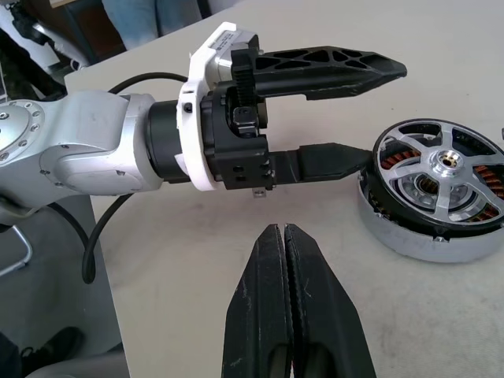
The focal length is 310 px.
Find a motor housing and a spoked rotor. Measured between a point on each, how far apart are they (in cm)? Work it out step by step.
Motor housing: at (409, 235), depth: about 17.6 cm
Spoked rotor: at (442, 164), depth: about 18.4 cm
Difference across the image: about 4.7 cm
Depth difference = 18.4 - 17.6 = 0.8 cm
Total distance = sqrt(difference across the image^2 + depth difference^2) = sqrt(4.7^2 + 0.8^2) = 4.8 cm
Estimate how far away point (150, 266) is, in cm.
24.4
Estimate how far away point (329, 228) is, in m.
0.219
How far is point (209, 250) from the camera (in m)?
0.238
